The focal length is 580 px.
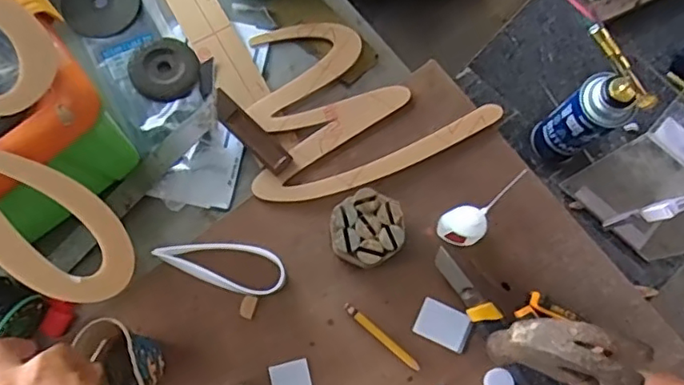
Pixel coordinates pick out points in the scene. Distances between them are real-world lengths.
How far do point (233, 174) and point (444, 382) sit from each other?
1.026 feet

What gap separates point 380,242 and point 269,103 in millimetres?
204

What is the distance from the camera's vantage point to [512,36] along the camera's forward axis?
34.33 inches

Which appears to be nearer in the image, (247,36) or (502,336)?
(502,336)

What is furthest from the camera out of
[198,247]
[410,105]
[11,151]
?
[410,105]

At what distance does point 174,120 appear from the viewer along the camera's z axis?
634 millimetres

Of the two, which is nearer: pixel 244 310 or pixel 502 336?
pixel 502 336

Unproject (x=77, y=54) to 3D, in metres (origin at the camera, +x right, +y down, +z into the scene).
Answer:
(-0.300, -0.155, 0.659)

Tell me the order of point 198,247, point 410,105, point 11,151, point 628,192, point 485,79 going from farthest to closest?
point 485,79
point 628,192
point 410,105
point 198,247
point 11,151

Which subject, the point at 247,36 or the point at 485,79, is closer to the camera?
the point at 247,36

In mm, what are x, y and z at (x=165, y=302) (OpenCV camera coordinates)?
(-184, 114, 598)

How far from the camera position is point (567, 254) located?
0.615 meters

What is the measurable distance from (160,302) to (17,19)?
29.7 centimetres

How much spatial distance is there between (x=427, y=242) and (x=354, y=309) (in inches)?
4.11

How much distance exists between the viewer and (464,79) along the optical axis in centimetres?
87.2

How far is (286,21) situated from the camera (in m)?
0.684

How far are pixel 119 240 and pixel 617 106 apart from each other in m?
0.553

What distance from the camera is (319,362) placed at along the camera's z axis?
58.5cm

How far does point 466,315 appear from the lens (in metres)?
0.592

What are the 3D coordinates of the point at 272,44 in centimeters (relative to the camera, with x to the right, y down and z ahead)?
(-8.0, -17.0, 67.7)

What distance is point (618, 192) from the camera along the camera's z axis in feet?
2.497

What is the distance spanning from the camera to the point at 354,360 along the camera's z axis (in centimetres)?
58.8

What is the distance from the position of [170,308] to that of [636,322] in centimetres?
47.9
